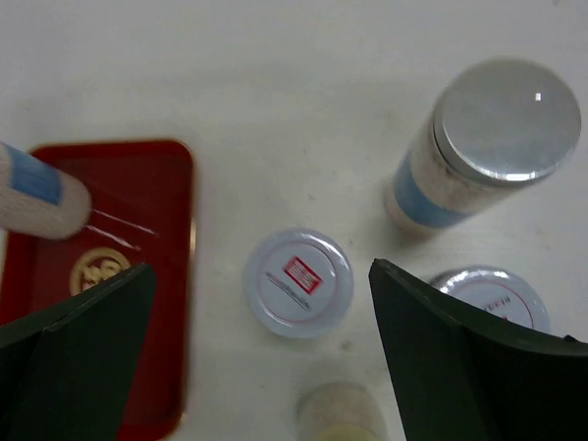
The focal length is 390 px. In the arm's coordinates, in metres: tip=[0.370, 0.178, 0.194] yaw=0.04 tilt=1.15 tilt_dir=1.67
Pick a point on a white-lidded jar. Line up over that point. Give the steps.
White-lidded jar: at (298, 281)
Where the gripper would land: (284, 288)
Offset right in the image ≈ 0.008 m
Offset up in the image ≈ 0.004 m
Image right, in the arm's axes = (cos(yaw), sin(yaw)) = (cos(0.04), sin(0.04)) = (0.999, 0.040)
Image up, in the arm's axes = (-sin(yaw), cos(yaw)) = (-0.040, 0.999)
Move = offset right × image right + offset up × image up = 0.008 × (0.999, 0.040) + 0.004 × (-0.040, 0.999) = (0.008, 0.004) m
New position = tip + move = (0.370, 0.178) + (0.008, 0.004) = (0.378, 0.182) m
Distance to move = √(0.008² + 0.004²) = 0.009 m
Lined up already (within 0.02 m)? 0.009 < 0.02, so yes
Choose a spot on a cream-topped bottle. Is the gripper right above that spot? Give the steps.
Cream-topped bottle: at (343, 429)
Where the gripper would land: (284, 288)
Offset right in the image ≈ 0.029 m
Offset up in the image ≈ -0.077 m
Image right, in the arm's axes = (cos(yaw), sin(yaw)) = (cos(0.04), sin(0.04)) = (0.999, 0.040)
Image up, in the arm's axes = (-sin(yaw), cos(yaw)) = (-0.040, 0.999)
Move = offset right × image right + offset up × image up = 0.029 × (0.999, 0.040) + (-0.077) × (-0.040, 0.999) = (0.032, -0.076) m
New position = tip + move = (0.370, 0.178) + (0.032, -0.076) = (0.402, 0.102) m
Distance to move = √(0.032² + (-0.076)²) = 0.082 m
Lined up (within 0.02 m)? 0.082 ≥ 0.02, so no
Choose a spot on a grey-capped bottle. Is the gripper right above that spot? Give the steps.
Grey-capped bottle: at (504, 128)
Where the gripper would land: (284, 288)
Offset right in the image ≈ 0.103 m
Offset up in the image ≈ 0.059 m
Image right, in the arm's axes = (cos(yaw), sin(yaw)) = (cos(0.04), sin(0.04)) = (0.999, 0.040)
Image up, in the arm's axes = (-sin(yaw), cos(yaw)) = (-0.040, 0.999)
Move = offset right × image right + offset up × image up = 0.103 × (0.999, 0.040) + 0.059 × (-0.040, 0.999) = (0.101, 0.063) m
New position = tip + move = (0.370, 0.178) + (0.101, 0.063) = (0.471, 0.241) m
Distance to move = √(0.101² + 0.063²) = 0.119 m
Lined up (within 0.02 m)? 0.119 ≥ 0.02, so no
